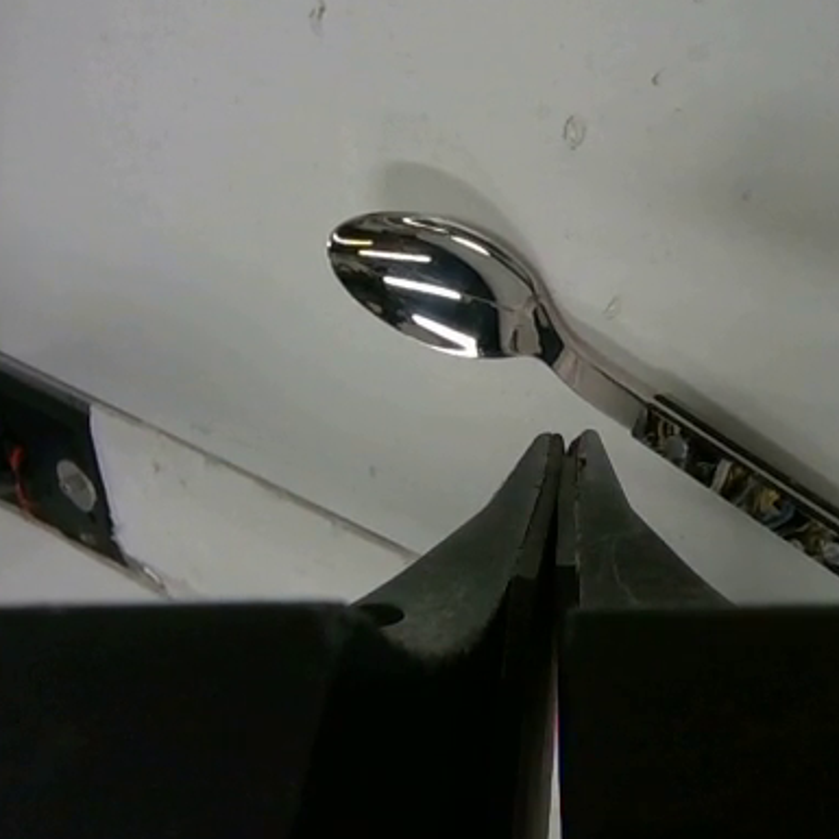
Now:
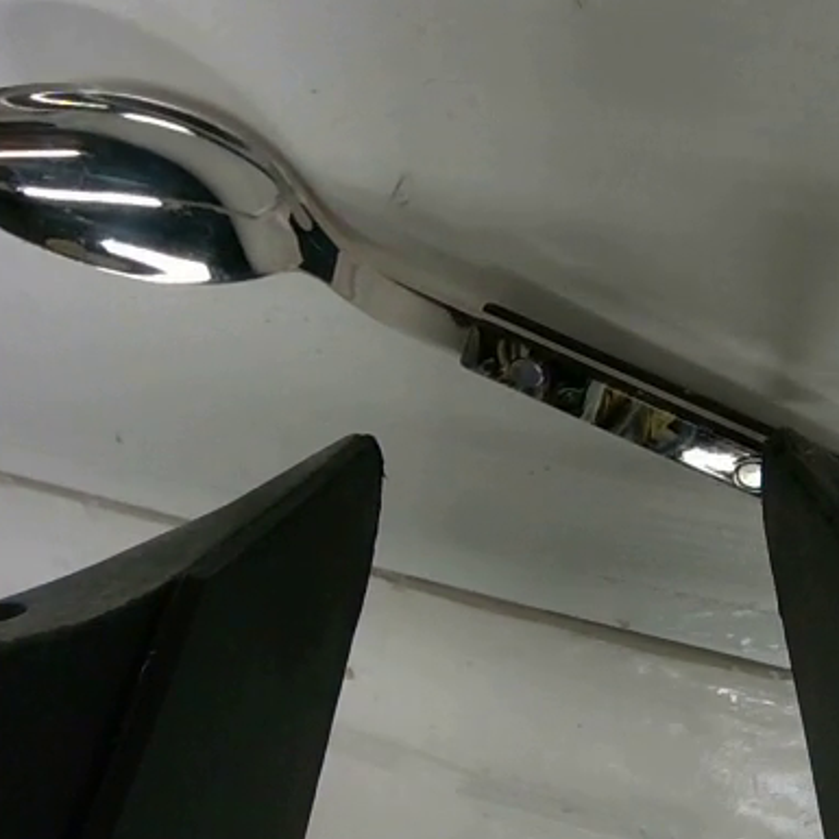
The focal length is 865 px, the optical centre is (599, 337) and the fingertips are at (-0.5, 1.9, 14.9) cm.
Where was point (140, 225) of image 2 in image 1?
[437, 309]
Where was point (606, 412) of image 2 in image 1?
[729, 485]
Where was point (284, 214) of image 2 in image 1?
[530, 310]
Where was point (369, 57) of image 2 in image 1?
[606, 218]
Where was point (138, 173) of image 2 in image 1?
[448, 274]
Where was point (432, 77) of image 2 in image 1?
[645, 235]
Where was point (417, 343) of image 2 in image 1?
[603, 416]
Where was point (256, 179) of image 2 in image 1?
[519, 286]
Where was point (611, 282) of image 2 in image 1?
[744, 392]
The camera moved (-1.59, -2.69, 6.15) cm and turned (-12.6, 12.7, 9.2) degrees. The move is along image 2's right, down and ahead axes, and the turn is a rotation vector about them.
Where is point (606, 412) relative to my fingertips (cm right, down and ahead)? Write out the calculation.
In image 1: (729, 485)
Lens distortion: small
Without the rotation = (729, 485) rotated by (12.6, -12.7, -9.2) degrees = (542, 286)
Disparity in y = 286 − 412 = -126 px
Pixels from centre = 286 − 337 = -51 px
Depth = (focal length × move down − pixels from centre × move ahead) / disparity = (865 × (-2.69) − (-51) × 6.15) / (-126) = (-2326.85 − (-313.65)) / (-126) = -2013.2 / (-126) = 16.0 cm
Right of the camera = (x − centre x) × depth / focal length = (606 − 599) × 16.0 / 865 = 0.1 cm
Down from the camera = (y − centre y) × depth / focal length = (412 − 337) × 16.0 / 865 = 1.4 cm
From the fingertips = (right, down, depth) − fingertips = (0.1, 1.4, 16.0) − (-0.5, 1.9, 14.9) = (0.6, -0.5, 1.1) cm
Is that point where the fingertips would close? maybe
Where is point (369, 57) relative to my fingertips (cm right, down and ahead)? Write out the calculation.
In image 1: (606, 218)
Lens distortion: small, but the parallax is too slight for a reliable depth
Depth by eye ≈ 14.3 cm
Right of the camera = (x − centre x) × depth / focal length = (369 − 599) × 14.3 / 865 = -3.8 cm
Down from the camera = (y − centre y) × depth / focal length = (57 − 337) × 14.3 / 865 = -4.6 cm
From the fingertips = (right, down, depth) − fingertips = (-3.8, -4.6, 14.3) − (-0.5, 1.9, 14.9) = (-3.3, -6.5, -0.6) cm
Is that point where the fingertips would close? no
